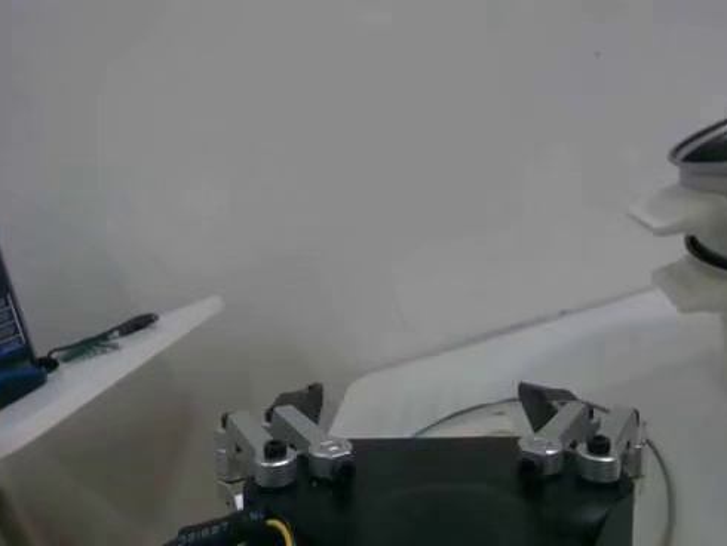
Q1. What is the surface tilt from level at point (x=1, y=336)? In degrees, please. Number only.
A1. 74

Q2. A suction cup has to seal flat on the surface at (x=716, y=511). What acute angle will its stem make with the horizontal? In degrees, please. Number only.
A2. 90

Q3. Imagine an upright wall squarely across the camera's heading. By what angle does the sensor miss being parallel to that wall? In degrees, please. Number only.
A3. 10

